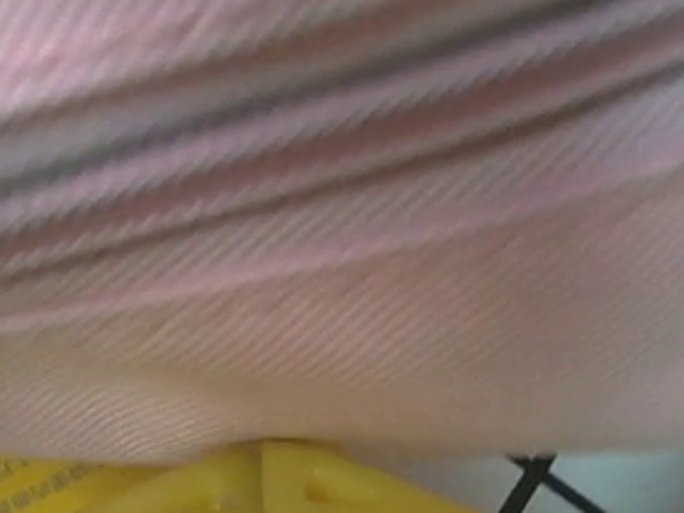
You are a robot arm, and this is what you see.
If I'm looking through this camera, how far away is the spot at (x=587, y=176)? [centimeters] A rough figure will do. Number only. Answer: 8
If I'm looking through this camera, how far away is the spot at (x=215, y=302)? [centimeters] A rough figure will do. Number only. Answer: 8
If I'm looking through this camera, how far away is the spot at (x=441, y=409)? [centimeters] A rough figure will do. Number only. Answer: 9
